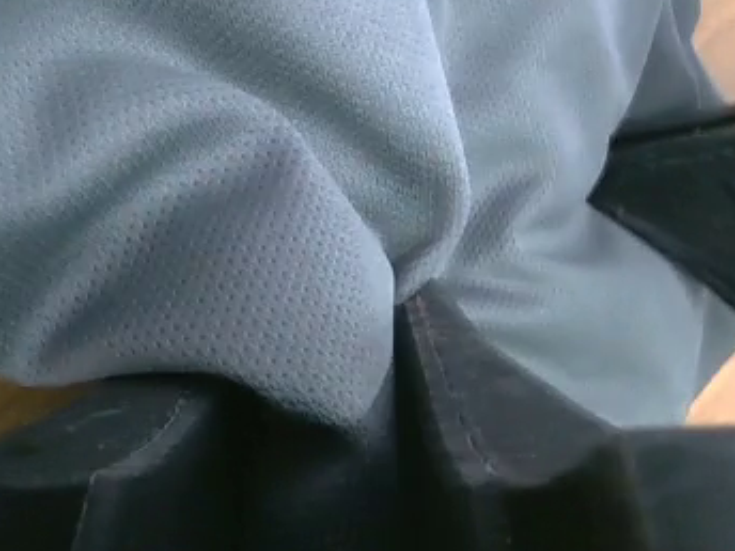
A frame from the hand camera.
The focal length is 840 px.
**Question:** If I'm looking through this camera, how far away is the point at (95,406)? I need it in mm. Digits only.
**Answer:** 89

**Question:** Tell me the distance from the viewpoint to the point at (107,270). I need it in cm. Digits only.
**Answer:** 9.9

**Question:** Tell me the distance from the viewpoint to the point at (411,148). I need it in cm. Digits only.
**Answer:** 11.8

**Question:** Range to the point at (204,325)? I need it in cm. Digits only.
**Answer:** 9.8

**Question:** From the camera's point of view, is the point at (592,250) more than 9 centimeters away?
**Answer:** yes

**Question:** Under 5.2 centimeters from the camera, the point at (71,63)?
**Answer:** no

